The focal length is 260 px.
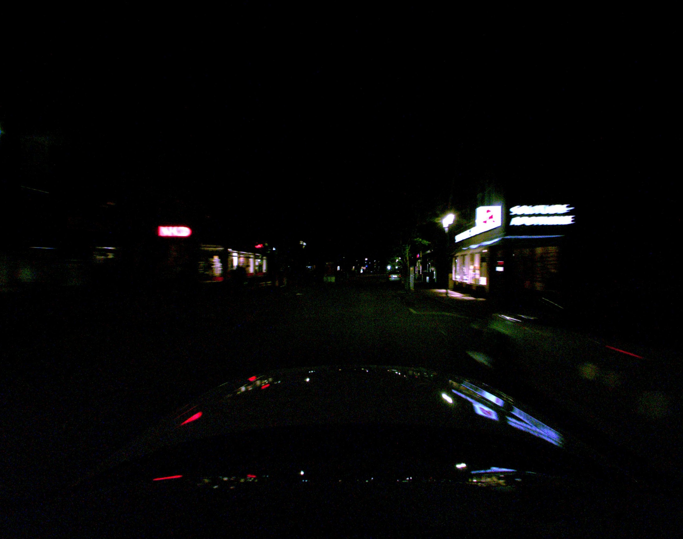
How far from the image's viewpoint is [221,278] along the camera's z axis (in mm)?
21763

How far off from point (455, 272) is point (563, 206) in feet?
26.8

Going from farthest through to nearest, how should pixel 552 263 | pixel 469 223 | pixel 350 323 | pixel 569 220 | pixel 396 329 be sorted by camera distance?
1. pixel 469 223
2. pixel 552 263
3. pixel 569 220
4. pixel 350 323
5. pixel 396 329

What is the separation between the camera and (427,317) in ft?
27.3

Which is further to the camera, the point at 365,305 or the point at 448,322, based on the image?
the point at 365,305

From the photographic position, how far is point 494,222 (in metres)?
11.8

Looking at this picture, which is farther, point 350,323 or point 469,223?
point 469,223

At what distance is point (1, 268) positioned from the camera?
48.4ft

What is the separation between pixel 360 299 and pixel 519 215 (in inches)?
323

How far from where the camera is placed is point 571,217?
1088 cm

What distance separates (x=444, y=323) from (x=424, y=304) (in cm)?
400

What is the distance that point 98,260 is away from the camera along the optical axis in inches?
670

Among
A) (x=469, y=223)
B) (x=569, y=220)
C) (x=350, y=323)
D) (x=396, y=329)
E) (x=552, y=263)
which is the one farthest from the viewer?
(x=469, y=223)

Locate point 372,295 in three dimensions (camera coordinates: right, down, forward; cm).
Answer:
(157, 165, 1550)

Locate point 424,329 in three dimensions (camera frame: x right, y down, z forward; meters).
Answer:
(2.02, 1.56, 6.58)

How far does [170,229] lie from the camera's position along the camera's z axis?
17.2 m

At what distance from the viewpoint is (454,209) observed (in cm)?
2029

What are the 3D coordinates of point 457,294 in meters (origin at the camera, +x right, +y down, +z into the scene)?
(6.95, 1.61, 15.98)

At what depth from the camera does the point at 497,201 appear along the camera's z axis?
483 inches

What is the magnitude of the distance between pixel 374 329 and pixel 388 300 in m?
6.43

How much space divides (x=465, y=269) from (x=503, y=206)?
6192 millimetres

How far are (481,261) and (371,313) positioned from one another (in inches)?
308

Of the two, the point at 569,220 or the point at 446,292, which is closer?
the point at 569,220
